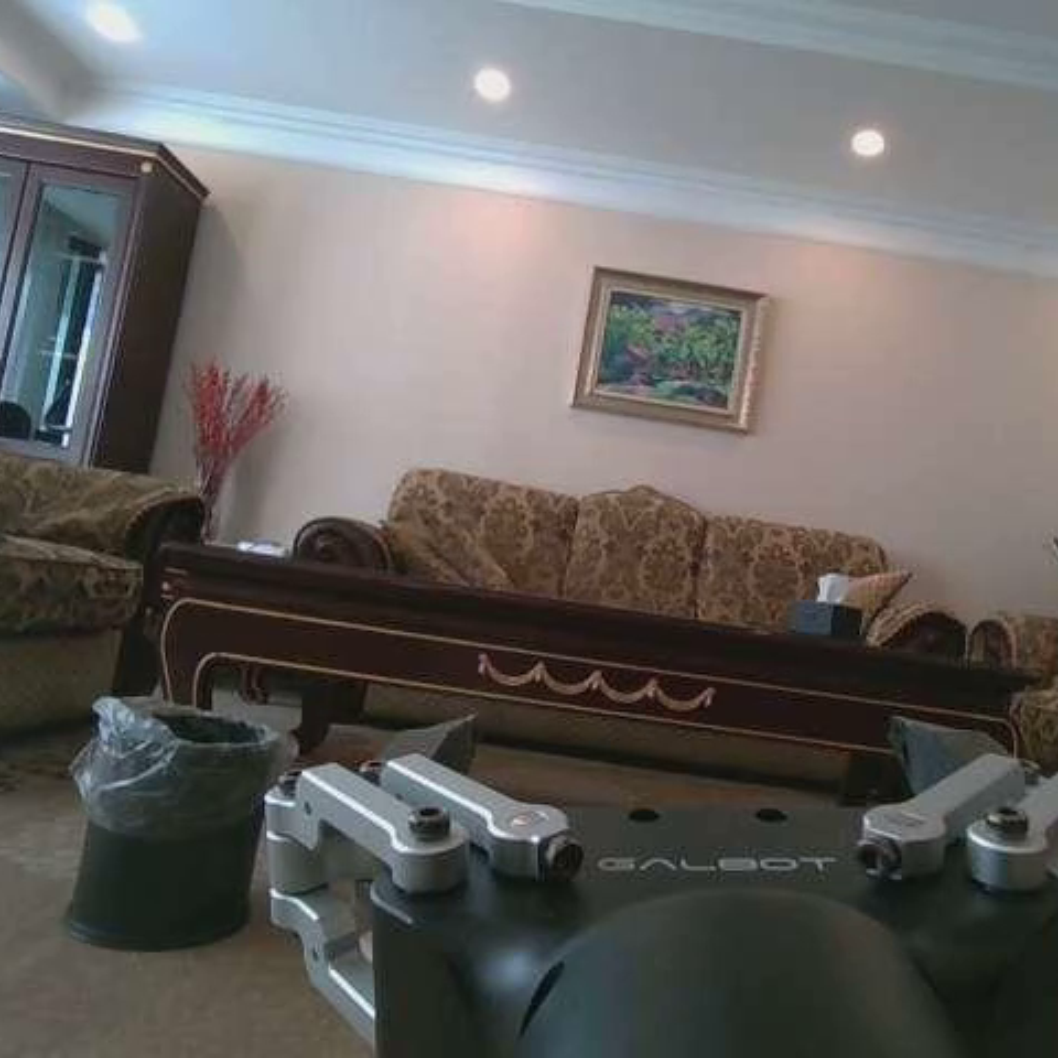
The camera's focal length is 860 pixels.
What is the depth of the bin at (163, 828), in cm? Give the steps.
Actual size ≈ 32.5 cm
Edge pixels: (134, 949), (193, 709)
Apparent size = √((193 − 134)² + (949 − 709)²) = 247 px
Distance from the camera = focal length × actual size ÷ apparent size = 860 × 32.5 ÷ 247 = 113.2 cm
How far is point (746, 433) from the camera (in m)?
3.802
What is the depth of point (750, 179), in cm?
386.2
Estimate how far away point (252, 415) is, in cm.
364.6
